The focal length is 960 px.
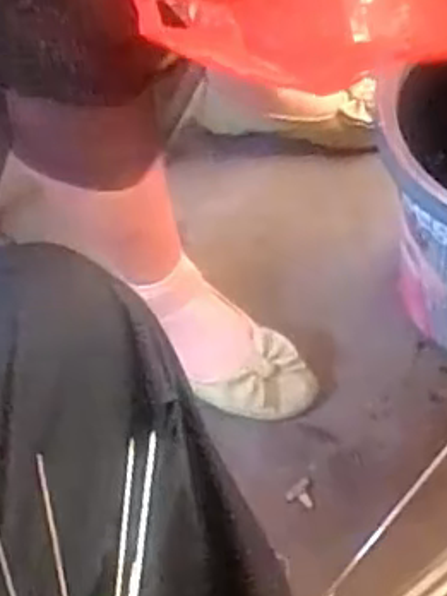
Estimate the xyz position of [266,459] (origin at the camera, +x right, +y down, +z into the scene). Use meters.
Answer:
(0.040, 0.148, 0.881)

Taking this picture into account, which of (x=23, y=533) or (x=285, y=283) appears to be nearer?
(x=23, y=533)

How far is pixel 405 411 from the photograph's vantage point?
0.922 metres

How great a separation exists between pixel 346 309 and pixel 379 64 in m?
0.454

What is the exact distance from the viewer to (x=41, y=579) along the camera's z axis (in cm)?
47.4

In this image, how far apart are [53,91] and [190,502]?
33.2cm

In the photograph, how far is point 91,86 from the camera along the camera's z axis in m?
0.708

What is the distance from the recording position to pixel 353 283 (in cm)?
101.5

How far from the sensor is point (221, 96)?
105.6 centimetres

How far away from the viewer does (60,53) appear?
680 mm

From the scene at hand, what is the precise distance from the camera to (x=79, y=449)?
0.480 metres

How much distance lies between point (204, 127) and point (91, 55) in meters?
0.409

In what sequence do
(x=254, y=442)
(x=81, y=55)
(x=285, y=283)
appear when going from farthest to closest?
(x=285, y=283)
(x=254, y=442)
(x=81, y=55)

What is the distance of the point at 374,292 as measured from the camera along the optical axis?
1002 millimetres

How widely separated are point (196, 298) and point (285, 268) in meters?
0.147

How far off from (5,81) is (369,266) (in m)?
0.457

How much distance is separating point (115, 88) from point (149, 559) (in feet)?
1.122

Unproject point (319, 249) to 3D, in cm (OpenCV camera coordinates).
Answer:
(10.4, -5.3, 104.0)

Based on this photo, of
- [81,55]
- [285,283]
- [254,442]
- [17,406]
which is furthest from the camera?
[285,283]

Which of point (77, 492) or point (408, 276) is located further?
point (408, 276)

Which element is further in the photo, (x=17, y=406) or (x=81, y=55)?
(x=81, y=55)

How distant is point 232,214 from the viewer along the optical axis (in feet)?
3.480

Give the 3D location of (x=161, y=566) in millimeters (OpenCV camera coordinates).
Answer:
(-34, 150, 543)
